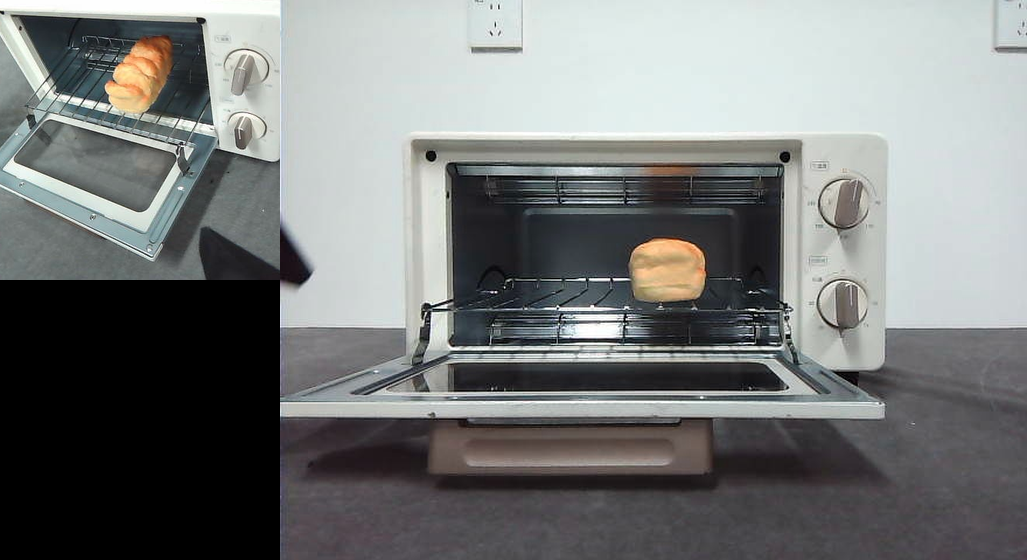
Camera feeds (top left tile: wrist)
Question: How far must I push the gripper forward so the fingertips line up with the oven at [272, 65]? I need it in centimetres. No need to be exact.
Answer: 19 centimetres

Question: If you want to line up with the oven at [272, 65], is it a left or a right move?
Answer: Right

